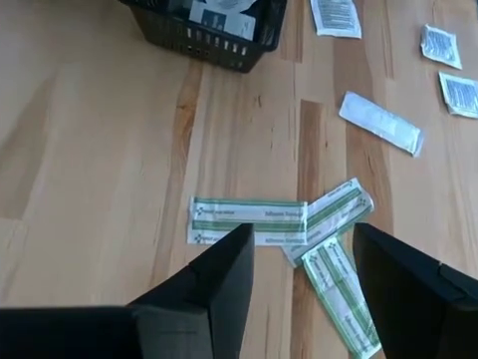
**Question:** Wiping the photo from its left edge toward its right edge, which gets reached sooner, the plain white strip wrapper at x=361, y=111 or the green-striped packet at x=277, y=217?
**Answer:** The green-striped packet.

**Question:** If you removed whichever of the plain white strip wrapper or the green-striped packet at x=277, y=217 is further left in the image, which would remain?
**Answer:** The plain white strip wrapper.

